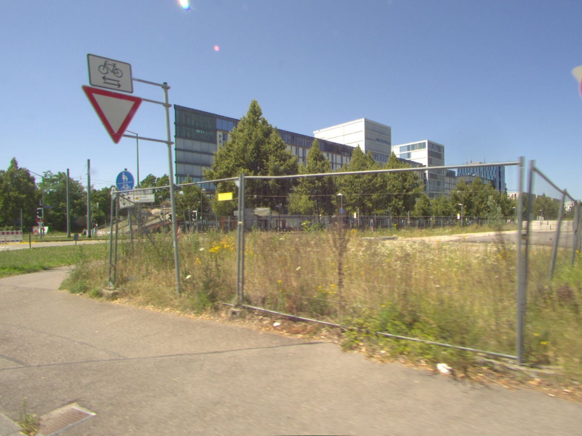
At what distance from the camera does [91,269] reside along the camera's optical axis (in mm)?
8618

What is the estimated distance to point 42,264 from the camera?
14.1 m

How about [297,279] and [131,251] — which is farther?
[131,251]

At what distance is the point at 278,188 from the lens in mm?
38956

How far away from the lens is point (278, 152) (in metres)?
37.7

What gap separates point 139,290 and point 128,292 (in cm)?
21

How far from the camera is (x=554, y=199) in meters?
6.77

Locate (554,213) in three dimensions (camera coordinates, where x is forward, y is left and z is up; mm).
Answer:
(7171, -5546, 85)

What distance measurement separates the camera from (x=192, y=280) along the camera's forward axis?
5882 mm

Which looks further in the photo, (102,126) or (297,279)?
(102,126)

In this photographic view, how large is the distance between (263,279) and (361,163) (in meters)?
50.3

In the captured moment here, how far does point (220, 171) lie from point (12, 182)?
1720 inches

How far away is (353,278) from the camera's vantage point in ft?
17.3

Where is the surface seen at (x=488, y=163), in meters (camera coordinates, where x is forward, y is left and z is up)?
(3.32, -1.89, 0.50)

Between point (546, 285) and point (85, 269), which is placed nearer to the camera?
point (546, 285)

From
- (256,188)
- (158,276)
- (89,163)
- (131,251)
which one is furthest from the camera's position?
(89,163)

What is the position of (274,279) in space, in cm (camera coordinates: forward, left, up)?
(495, 22, -81)

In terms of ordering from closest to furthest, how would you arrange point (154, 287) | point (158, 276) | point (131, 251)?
point (154, 287)
point (158, 276)
point (131, 251)

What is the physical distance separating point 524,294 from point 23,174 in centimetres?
7285

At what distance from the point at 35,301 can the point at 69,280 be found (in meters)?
1.10

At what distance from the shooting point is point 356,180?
167ft

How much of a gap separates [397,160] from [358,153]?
1075cm

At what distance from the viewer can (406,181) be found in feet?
190
